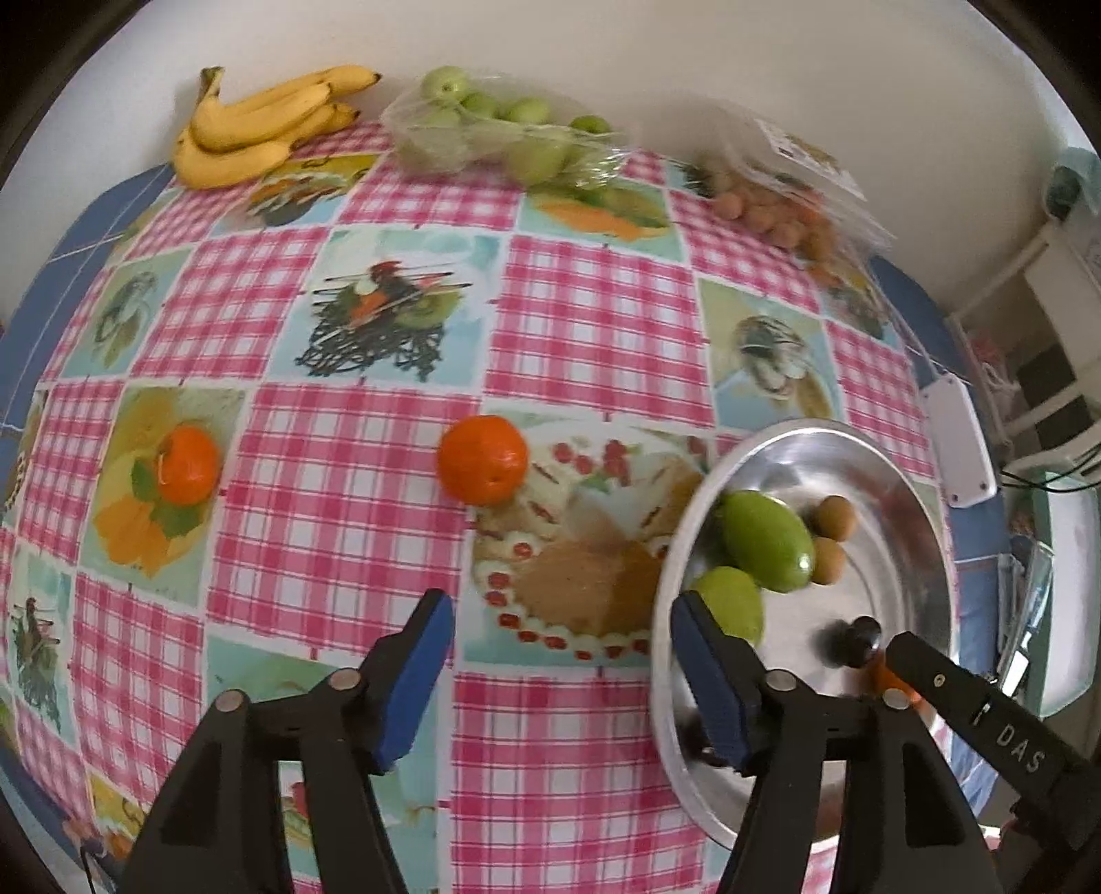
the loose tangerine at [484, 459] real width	0.036 m
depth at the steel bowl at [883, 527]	0.210 m
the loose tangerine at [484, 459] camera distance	0.153 m
